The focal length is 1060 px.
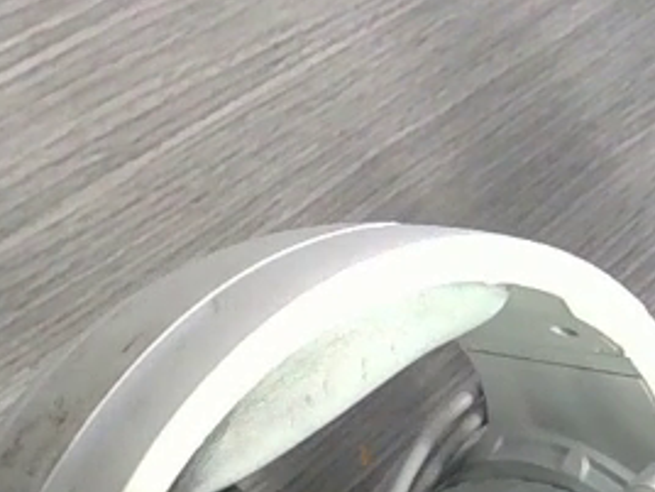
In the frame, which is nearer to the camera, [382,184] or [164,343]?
[164,343]

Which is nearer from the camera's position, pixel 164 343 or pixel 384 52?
pixel 164 343

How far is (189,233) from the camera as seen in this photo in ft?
0.828

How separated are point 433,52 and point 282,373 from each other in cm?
19.5

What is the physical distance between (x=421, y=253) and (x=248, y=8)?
14.6 centimetres

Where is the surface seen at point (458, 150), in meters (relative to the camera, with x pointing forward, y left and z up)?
(0.312, -0.034, 0.025)

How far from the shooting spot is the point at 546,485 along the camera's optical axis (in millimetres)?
208

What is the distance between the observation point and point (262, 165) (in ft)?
0.888

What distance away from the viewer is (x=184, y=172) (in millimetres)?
256

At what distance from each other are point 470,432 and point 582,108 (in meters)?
0.155

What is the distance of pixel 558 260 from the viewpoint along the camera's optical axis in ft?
0.566

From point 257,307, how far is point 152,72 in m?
0.136

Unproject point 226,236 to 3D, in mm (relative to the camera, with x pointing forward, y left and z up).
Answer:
(258, 25, 2)

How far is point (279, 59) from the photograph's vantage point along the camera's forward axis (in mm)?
282

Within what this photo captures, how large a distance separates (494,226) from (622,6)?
0.102m

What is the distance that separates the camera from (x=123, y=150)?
24.7 centimetres

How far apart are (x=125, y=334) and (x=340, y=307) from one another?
0.028m

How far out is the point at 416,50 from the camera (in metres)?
0.313

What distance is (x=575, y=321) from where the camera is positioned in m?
0.180

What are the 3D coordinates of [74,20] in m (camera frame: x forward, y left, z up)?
(0.248, 0.059, 0.053)
